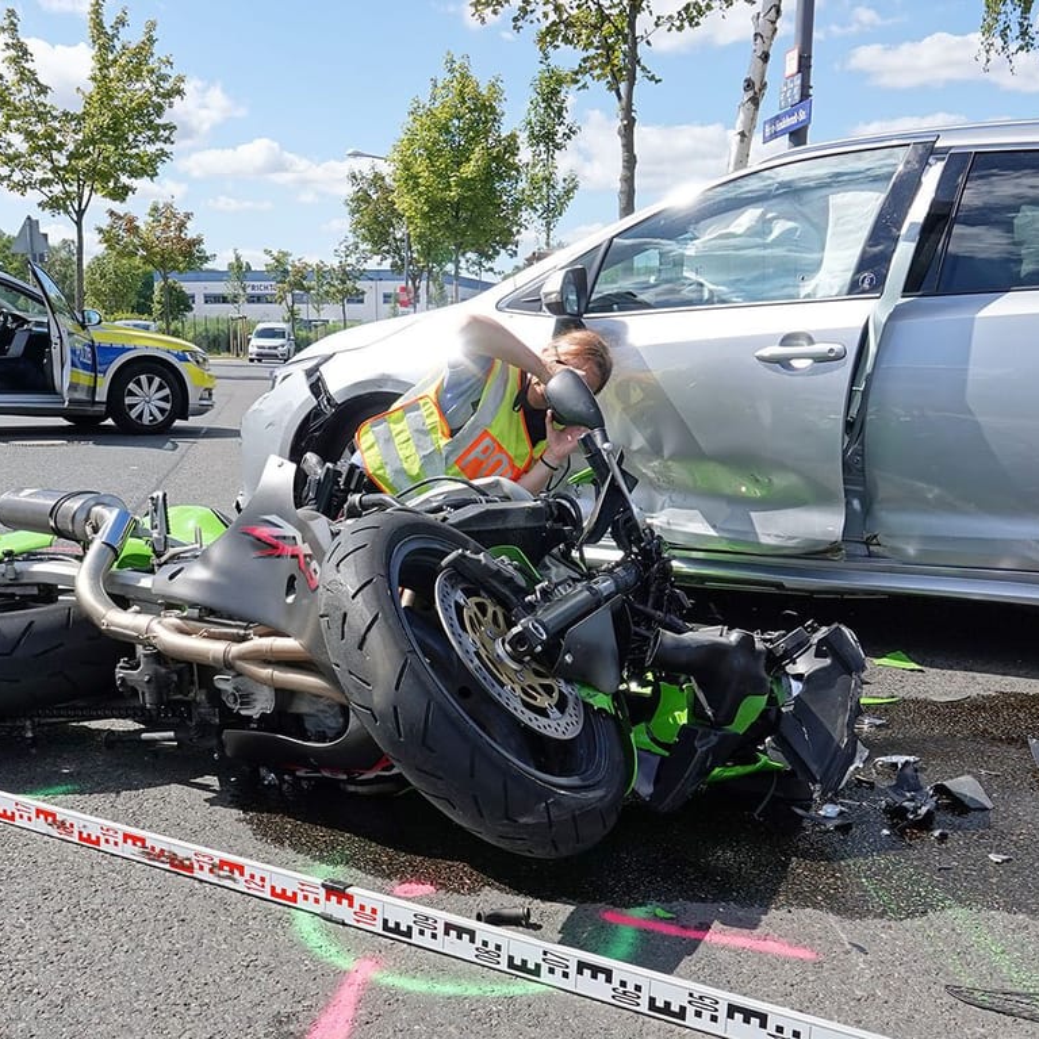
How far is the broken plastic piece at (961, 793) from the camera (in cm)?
296.4
